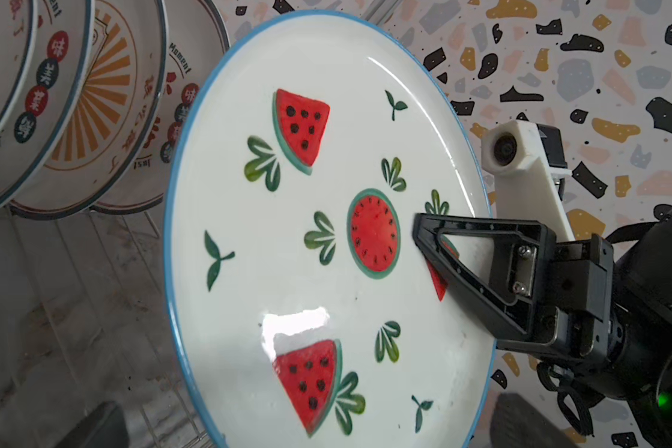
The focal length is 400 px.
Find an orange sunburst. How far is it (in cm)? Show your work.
Pixel: (105, 103)
Opposite edges: (80, 167), (124, 19)
Apparent size = √((124 - 80)² + (167 - 19)²) = 154 px
Physical size ≈ 10.4 cm
Distance = focal length × physical size / apparent size = 400 × 10.4 / 154 = 27.0 cm
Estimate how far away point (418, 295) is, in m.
0.214
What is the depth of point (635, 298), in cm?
25.4
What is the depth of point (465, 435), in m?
0.200
